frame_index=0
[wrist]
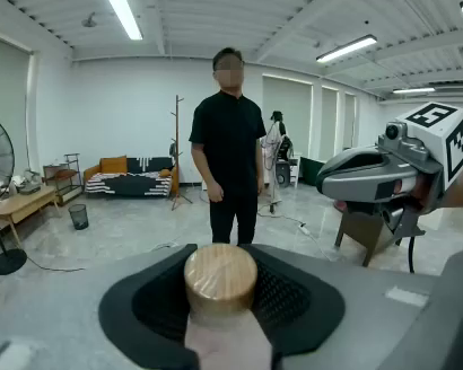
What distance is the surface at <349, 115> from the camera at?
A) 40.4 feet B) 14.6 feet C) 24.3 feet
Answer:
B) 14.6 feet
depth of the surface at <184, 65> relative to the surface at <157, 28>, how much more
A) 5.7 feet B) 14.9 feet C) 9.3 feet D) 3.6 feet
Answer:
D) 3.6 feet
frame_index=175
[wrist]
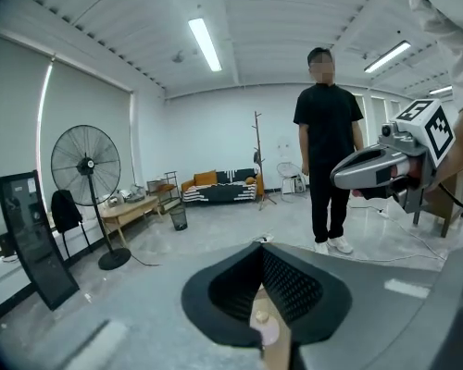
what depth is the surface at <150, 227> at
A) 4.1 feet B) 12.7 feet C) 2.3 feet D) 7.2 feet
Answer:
D) 7.2 feet
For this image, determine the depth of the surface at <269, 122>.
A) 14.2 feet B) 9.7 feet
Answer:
B) 9.7 feet
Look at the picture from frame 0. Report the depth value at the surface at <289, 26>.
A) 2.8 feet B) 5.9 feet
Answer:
B) 5.9 feet
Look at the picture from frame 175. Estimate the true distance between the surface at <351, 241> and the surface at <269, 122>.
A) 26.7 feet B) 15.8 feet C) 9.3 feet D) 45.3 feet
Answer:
C) 9.3 feet
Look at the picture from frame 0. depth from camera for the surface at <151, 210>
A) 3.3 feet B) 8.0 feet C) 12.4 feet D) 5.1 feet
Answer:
B) 8.0 feet
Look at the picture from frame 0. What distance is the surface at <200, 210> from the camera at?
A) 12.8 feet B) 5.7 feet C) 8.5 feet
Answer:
C) 8.5 feet
